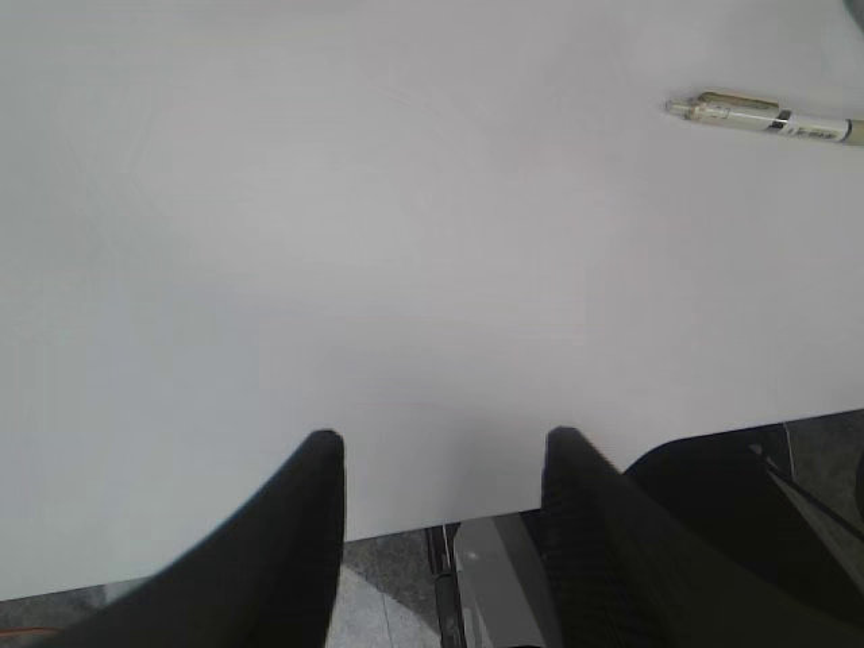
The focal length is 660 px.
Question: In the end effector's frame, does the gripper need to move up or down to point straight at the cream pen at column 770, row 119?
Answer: Up

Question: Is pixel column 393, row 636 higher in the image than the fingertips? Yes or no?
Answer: No

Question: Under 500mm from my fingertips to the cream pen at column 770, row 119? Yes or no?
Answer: Yes

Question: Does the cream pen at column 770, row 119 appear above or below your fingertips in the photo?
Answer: Above

